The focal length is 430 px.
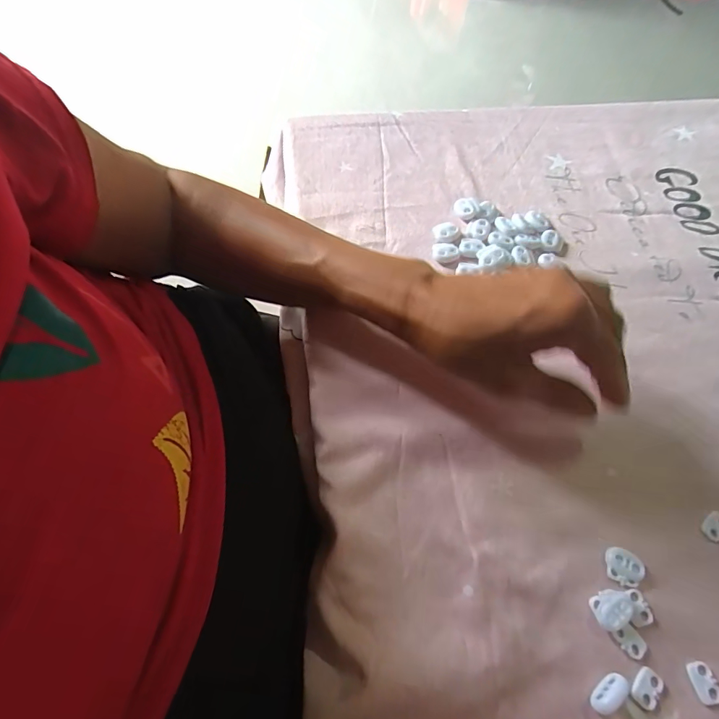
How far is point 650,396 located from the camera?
0.302m

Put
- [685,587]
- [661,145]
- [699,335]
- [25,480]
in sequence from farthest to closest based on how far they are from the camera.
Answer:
1. [661,145]
2. [699,335]
3. [685,587]
4. [25,480]

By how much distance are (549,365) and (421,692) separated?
181mm

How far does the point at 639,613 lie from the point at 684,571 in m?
0.041

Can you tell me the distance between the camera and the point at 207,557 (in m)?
0.202

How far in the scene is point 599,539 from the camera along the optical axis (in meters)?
0.260

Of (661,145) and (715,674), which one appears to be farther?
(661,145)

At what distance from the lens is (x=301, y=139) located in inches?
15.93

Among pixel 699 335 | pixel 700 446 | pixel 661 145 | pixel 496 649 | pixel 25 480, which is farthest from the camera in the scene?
pixel 661 145

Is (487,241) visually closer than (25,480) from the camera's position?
No

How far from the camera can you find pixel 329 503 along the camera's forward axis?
0.257 m

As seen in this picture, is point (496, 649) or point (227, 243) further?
point (227, 243)

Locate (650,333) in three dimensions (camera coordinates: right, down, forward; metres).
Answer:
(0.221, -0.020, 0.327)

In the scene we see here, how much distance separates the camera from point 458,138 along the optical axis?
41.4cm

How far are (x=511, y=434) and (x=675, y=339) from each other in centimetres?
16.1

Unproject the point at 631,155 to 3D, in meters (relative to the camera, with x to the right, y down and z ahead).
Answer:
(0.264, -0.198, 0.419)

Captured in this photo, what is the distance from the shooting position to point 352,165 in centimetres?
39.3

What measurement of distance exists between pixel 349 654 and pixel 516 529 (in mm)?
117

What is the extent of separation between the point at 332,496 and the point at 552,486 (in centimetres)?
13.9

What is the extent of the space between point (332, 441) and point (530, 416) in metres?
0.134

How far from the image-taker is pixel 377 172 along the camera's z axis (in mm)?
391

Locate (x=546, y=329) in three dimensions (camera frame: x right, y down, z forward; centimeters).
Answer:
(9.5, -1.5, 21.8)

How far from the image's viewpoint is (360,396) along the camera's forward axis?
0.959 ft
